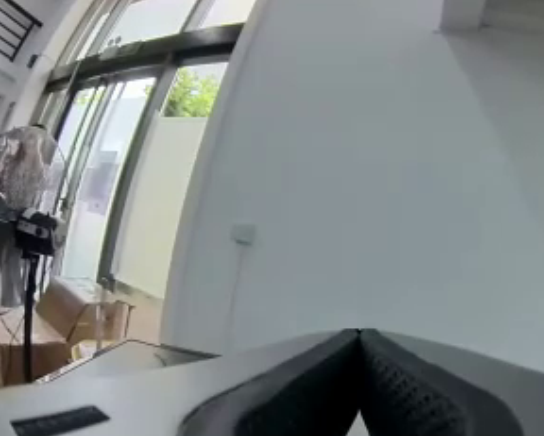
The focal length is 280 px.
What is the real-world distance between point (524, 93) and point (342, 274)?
3.815 feet

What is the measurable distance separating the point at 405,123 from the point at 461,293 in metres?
0.75

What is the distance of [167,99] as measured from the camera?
231.4cm

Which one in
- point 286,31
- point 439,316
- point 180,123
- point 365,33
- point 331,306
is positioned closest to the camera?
point 439,316

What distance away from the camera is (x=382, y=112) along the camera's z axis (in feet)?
3.74

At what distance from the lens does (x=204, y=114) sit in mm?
2077

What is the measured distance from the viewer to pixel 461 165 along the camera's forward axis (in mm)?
956

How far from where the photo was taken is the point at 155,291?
195.3 cm

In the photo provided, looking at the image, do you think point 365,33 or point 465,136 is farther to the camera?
point 365,33

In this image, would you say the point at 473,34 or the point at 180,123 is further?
the point at 180,123

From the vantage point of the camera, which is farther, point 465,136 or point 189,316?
point 189,316

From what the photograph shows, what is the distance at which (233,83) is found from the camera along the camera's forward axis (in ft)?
5.07

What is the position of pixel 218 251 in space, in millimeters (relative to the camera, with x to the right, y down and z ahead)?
(-254, 160, 1390)

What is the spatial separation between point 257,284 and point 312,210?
0.40 metres

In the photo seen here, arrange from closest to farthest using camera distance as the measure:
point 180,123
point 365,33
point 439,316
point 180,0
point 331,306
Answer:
point 439,316, point 331,306, point 365,33, point 180,123, point 180,0

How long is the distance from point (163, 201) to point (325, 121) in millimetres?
1334

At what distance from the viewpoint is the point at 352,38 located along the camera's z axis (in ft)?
4.20

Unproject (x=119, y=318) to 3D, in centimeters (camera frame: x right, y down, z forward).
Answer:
(-95.5, 61.3, 174.8)

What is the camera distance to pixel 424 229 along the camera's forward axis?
39.03 inches

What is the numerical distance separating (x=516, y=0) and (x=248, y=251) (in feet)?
6.04

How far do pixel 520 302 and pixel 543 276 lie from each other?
0.14 m

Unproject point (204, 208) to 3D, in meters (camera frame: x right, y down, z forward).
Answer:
(-0.335, -0.045, 1.470)

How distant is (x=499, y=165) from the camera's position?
883 mm
